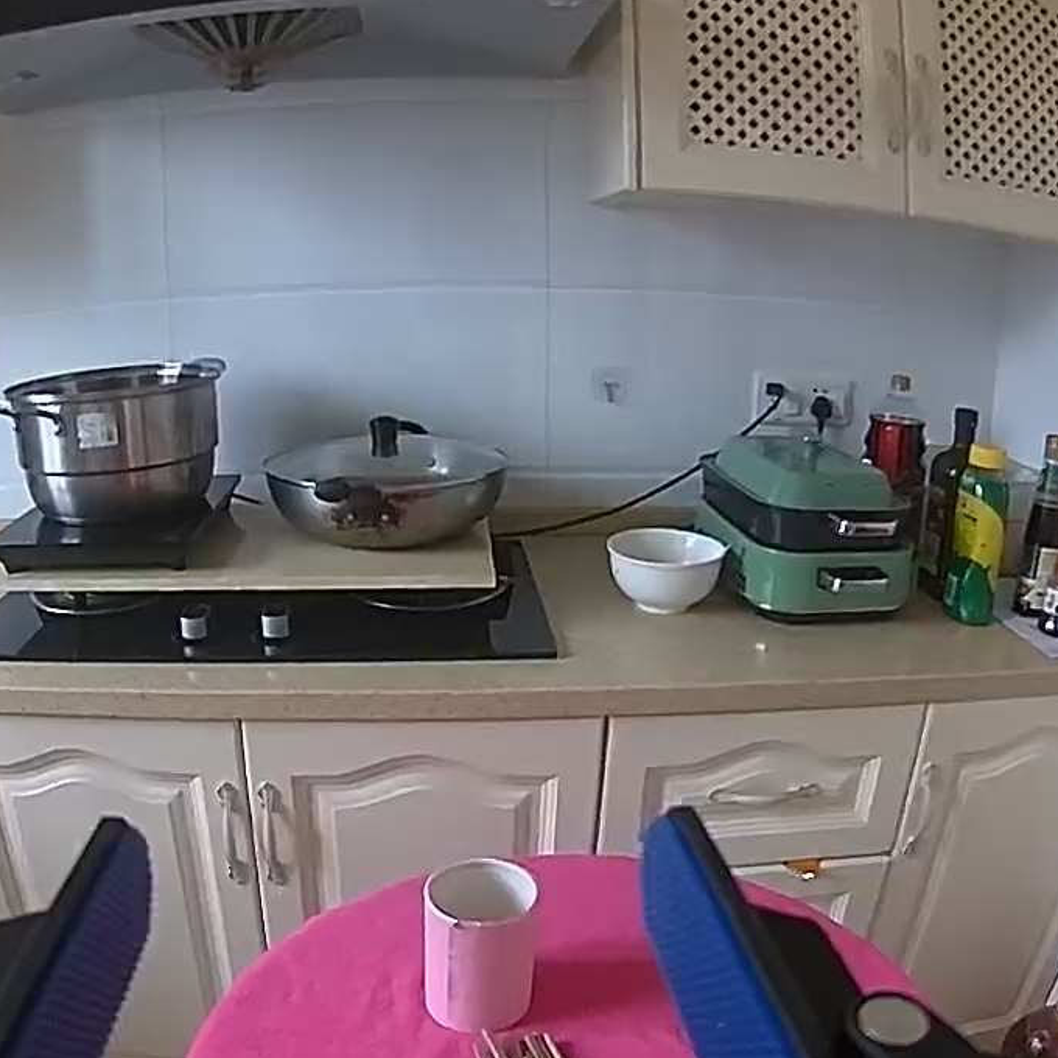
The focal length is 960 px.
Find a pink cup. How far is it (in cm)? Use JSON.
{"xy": [481, 906], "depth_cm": 68.1}
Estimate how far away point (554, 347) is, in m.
1.458
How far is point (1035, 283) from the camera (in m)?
1.262
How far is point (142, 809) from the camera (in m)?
1.097
